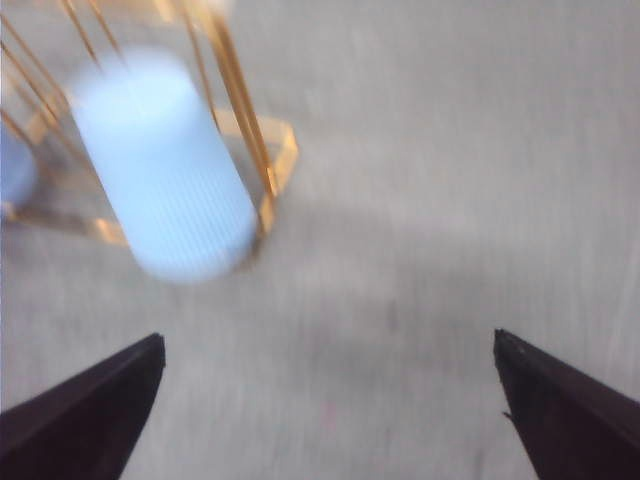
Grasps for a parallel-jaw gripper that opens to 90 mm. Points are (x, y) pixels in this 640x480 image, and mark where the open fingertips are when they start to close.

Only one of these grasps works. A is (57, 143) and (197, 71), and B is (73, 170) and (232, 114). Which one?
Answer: B

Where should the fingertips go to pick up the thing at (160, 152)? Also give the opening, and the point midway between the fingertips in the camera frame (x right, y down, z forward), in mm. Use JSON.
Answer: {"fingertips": [[81, 192], [231, 115]], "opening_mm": 83, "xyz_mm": [-85, -43, 229]}

